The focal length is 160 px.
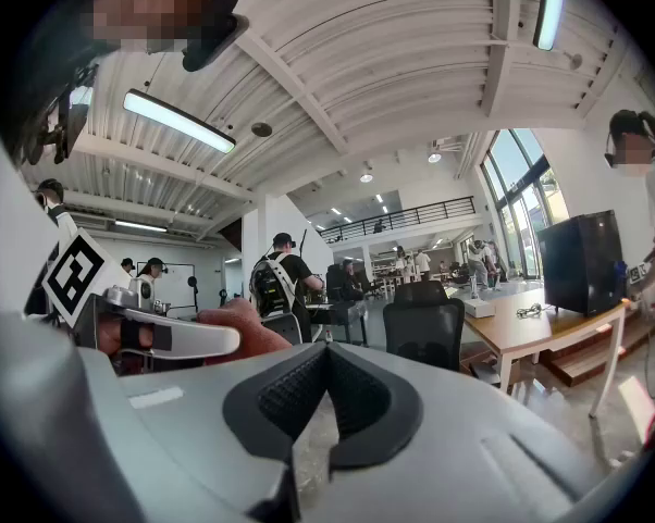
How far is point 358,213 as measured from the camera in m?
7.33

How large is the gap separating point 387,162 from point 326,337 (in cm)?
704.0

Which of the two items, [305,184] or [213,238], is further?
[213,238]

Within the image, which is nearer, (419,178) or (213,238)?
(213,238)

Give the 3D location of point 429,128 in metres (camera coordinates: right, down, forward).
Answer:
(1.190, -1.568, 1.417)

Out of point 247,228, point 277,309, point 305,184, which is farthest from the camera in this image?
point 247,228

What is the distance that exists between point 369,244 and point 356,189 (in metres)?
2.43

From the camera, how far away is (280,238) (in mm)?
1629

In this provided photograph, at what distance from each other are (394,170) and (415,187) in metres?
1.14

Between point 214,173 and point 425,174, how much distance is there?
710.3 centimetres

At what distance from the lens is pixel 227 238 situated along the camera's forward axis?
160.63 inches

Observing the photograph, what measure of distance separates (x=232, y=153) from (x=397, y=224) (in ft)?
21.22

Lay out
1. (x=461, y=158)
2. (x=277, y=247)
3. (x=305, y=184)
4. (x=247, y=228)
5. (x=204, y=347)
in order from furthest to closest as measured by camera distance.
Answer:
1. (x=461, y=158)
2. (x=247, y=228)
3. (x=305, y=184)
4. (x=277, y=247)
5. (x=204, y=347)

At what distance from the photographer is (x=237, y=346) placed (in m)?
0.14

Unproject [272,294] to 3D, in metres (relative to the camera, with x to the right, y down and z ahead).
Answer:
(-0.468, 0.278, 1.348)

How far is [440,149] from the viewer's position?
14.574 ft

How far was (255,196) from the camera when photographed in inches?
112.54

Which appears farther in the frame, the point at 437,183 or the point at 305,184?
the point at 437,183

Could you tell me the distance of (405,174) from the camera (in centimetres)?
589.0

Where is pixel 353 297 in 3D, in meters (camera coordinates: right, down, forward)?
(0.538, 0.762, 3.397)

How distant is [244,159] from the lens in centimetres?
203.4

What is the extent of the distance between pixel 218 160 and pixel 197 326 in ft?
8.78

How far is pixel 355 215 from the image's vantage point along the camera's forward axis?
7415 mm
